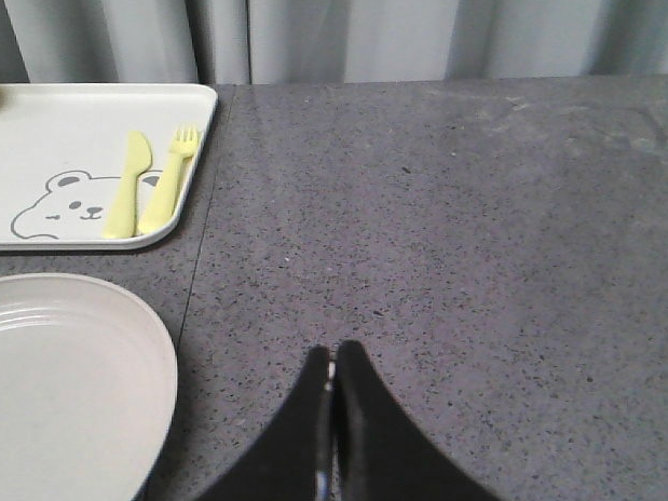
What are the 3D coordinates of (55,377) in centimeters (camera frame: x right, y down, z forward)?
(-15.8, 7.2, 30.6)

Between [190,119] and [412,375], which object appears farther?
[190,119]

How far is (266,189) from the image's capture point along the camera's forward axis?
17.72 inches

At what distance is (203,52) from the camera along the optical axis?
1.996 ft

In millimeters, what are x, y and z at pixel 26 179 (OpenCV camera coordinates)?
(-259, -60, 450)

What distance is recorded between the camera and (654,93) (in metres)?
0.598

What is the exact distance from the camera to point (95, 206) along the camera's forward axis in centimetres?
42.2

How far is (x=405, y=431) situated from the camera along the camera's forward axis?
7.9 centimetres

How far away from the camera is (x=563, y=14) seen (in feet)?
1.973

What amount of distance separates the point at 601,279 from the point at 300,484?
1.171 ft

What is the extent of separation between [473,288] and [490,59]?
0.393 meters

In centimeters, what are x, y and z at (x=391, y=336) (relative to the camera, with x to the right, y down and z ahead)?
(3.5, 5.3, 33.0)

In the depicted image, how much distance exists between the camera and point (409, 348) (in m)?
0.323

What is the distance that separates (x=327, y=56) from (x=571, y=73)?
29.7cm

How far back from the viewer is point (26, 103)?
0.560 meters

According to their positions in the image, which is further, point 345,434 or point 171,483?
point 171,483

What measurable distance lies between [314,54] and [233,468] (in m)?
0.602

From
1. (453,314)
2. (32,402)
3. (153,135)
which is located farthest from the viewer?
(153,135)

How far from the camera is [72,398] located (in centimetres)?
29.6

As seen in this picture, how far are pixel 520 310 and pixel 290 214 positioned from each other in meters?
0.186

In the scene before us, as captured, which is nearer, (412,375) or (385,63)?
(412,375)

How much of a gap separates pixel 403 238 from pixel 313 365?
12.06 inches

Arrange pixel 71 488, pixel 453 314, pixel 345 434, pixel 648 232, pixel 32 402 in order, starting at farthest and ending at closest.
pixel 648 232 → pixel 453 314 → pixel 32 402 → pixel 71 488 → pixel 345 434
